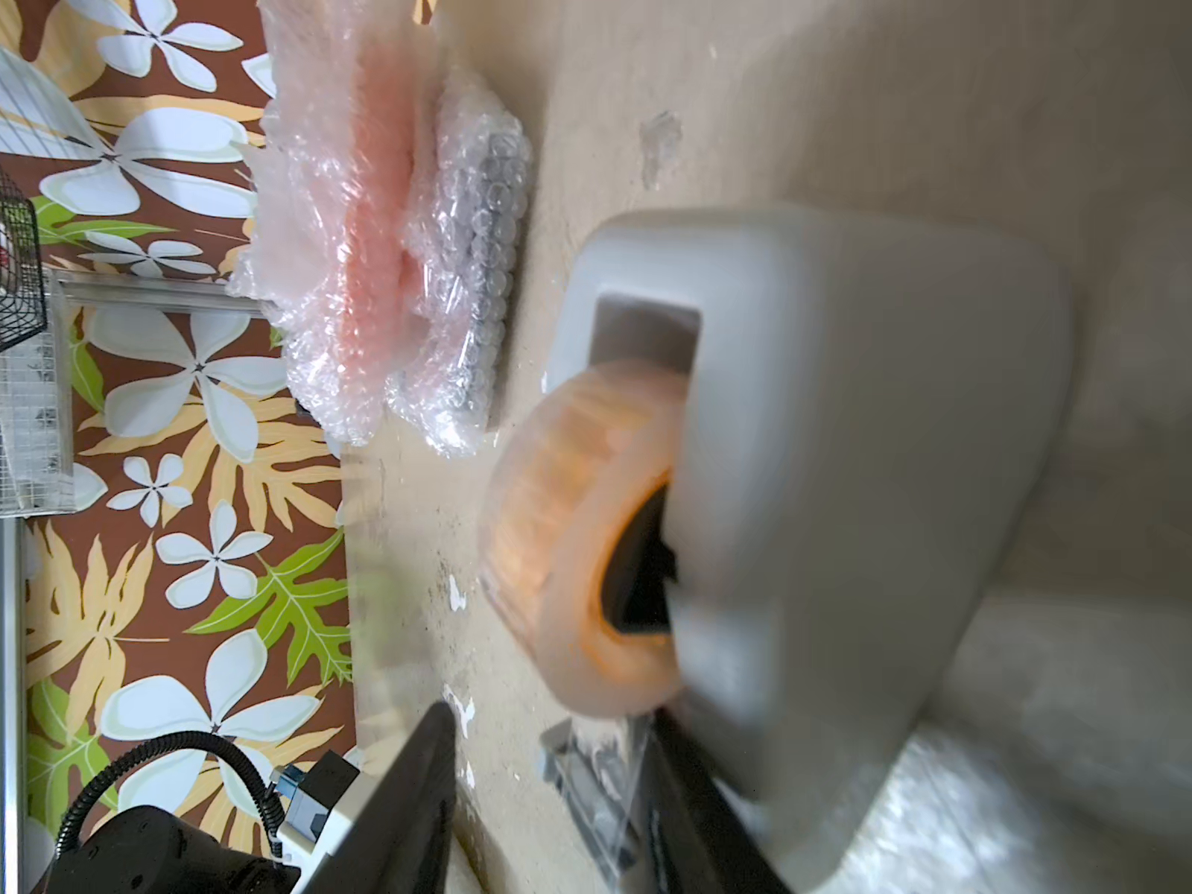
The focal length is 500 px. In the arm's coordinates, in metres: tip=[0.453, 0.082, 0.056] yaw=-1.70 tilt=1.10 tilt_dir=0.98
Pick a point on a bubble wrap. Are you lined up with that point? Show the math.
Bubble wrap: at (462, 240)
Going straight down, the gripper lands at: (731, 667)
Offset right in the picture ≈ -0.108 m
Offset up in the picture ≈ 0.120 m
Picture right, in the arm's axes = (cos(yaw), sin(yaw)) = (cos(-1.70), sin(-1.70)) = (-0.129, -0.992)
Picture up, in the arm's axes = (-sin(yaw), cos(yaw)) = (0.992, -0.129)
Move = offset right · picture right + offset up · picture up = -0.108 · (-0.129, -0.992) + 0.120 · (0.992, -0.129) = (0.133, 0.092) m
Goal = tip + move = (0.453, 0.082) + (0.133, 0.092) = (0.586, 0.174) m
Length of the move = √(0.133² + 0.092²) = 0.162 m
Lined up (within 0.02 m)? 0.162 ≥ 0.02, so no
